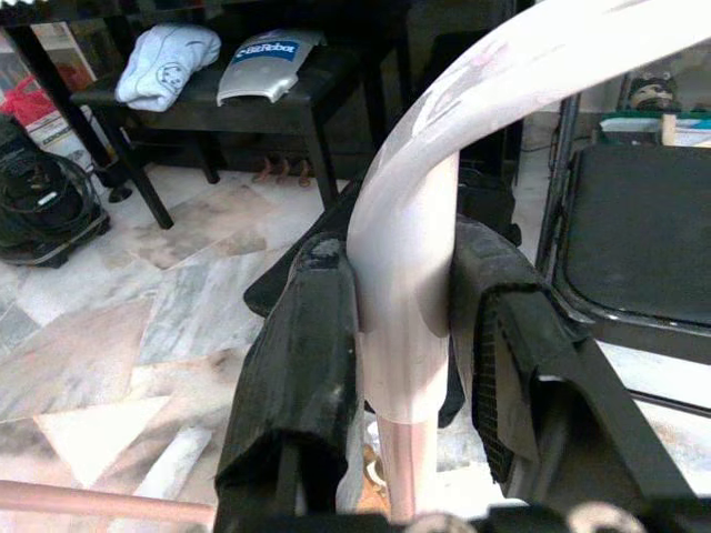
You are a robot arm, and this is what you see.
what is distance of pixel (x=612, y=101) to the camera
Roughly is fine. 49 in.
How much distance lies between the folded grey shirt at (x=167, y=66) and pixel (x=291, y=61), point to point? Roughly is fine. 11 in.
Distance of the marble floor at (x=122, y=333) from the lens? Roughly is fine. 42 in.
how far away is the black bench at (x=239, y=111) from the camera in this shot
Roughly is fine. 33 in.
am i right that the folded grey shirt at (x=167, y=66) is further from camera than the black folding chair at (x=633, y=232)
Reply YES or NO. YES.
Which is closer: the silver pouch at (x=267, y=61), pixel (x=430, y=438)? Pixel (x=430, y=438).
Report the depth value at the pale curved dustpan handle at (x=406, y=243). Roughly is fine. 3 in.
